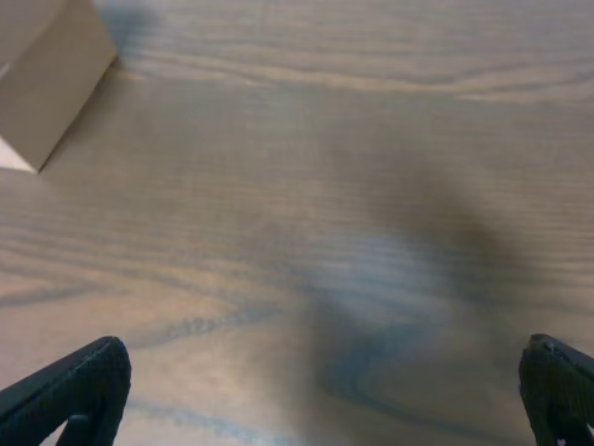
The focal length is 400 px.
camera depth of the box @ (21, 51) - 25.2 centimeters.
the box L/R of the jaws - Left.
